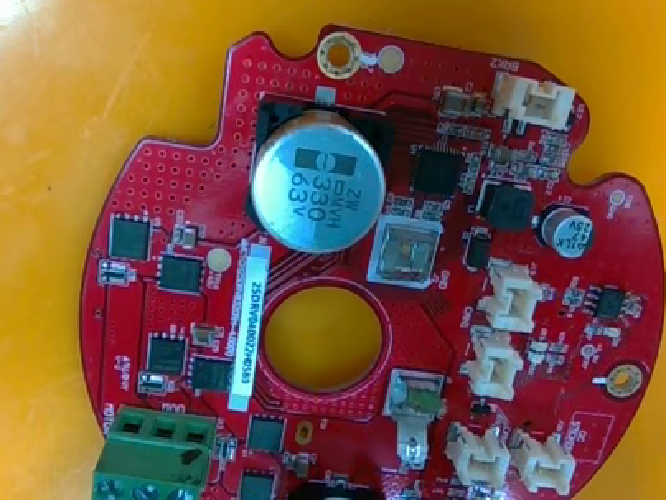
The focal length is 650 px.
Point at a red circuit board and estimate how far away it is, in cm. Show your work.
Pixel: (564, 391)
Edges: (86, 270), (660, 325)
Span in the image = sqrt((660 - 86)^2 + (325 - 270)^2) = 577 px
Real span: about 9.0 cm
Distance = focal length * real span / span in the image = 650 * 9.0 / 577 = 10.1 cm
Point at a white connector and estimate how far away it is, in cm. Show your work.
Pixel: (551, 104)
Edges: (494, 91), (571, 110)
Span in the image = sqrt((571 - 494)^2 + (110 - 91)^2) = 79 px
Real span: about 1.0 cm
Distance = focal length * real span / span in the image = 650 * 1.0 / 79 = 8.2 cm
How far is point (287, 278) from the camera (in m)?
0.098
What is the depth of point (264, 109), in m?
0.087
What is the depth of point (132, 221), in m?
0.093
